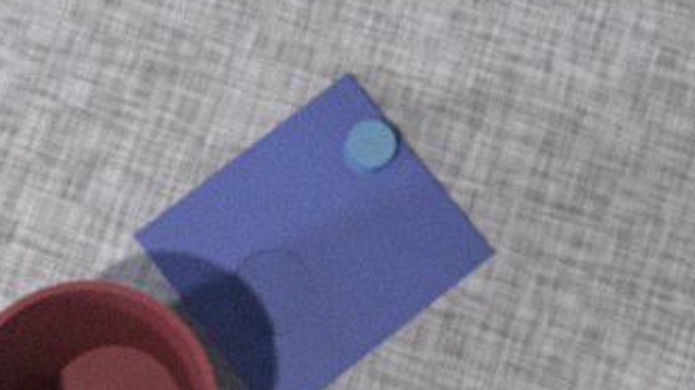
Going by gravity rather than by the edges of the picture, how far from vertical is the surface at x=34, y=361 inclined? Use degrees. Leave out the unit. 7
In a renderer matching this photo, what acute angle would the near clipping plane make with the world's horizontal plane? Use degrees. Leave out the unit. 10
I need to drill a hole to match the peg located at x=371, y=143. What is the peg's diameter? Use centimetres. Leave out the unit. 1.8
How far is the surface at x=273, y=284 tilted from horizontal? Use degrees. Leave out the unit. 0
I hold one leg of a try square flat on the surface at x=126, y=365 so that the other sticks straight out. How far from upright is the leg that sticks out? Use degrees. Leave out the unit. 0
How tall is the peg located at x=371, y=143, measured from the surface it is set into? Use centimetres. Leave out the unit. 1.9
